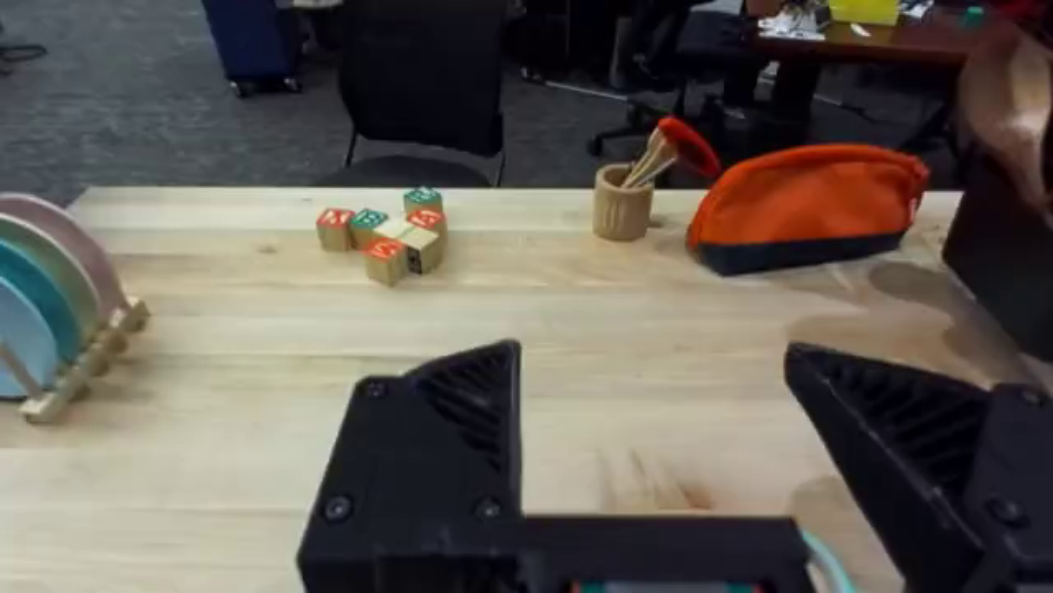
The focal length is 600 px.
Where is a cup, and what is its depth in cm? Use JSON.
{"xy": [619, 205], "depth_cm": 59.2}
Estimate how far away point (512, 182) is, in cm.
250.8
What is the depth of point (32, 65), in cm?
368.2
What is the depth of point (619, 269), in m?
0.58
